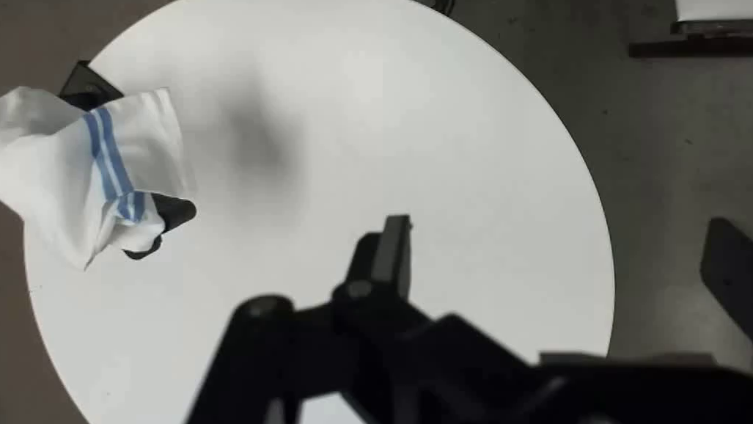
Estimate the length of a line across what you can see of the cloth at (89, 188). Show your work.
Real size ≈ 15.8 cm
Opposite edges: (89, 110), (89, 263)
Size in pixels = 263 - 110 = 153 px
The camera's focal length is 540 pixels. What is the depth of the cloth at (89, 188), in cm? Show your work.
Depth = focal length × real size / size in pixels = 540 × 15.8 / 153 = 55.8 cm
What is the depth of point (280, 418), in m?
0.084
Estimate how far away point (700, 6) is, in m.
0.876
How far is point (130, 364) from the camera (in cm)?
85.2
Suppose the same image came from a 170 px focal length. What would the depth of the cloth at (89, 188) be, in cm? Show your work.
Depth = focal length × real size / size in pixels = 170 × 15.8 / 153 = 17.6 cm
